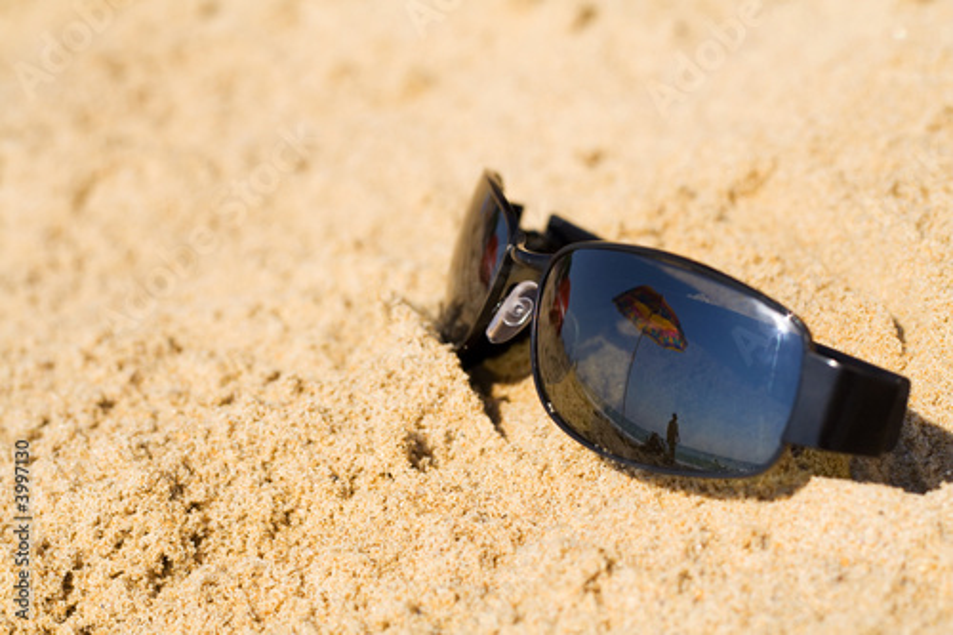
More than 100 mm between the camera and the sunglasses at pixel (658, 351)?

Yes

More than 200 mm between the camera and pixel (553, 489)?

Yes

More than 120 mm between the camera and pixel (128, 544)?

Yes

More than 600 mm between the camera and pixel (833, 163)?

No

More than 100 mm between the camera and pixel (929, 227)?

Yes

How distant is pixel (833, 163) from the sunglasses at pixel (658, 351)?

That's roughly 12.6 cm.

